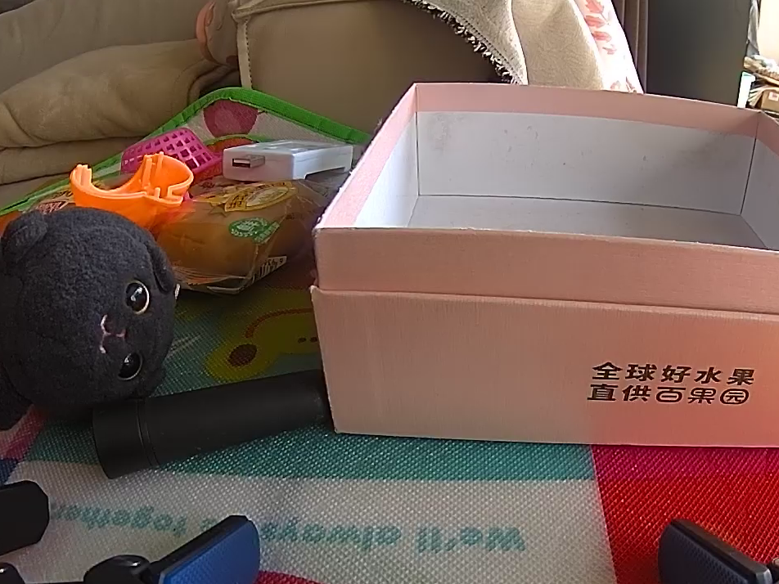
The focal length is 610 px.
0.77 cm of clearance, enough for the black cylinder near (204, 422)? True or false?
False.
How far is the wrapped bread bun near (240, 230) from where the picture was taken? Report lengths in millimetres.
222 mm.
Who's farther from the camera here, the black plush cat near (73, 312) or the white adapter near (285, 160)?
The white adapter.
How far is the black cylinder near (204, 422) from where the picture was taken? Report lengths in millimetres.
167 mm.
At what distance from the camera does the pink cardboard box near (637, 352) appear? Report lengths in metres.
0.158 m.
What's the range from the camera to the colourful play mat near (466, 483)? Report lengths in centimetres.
17.0 cm.
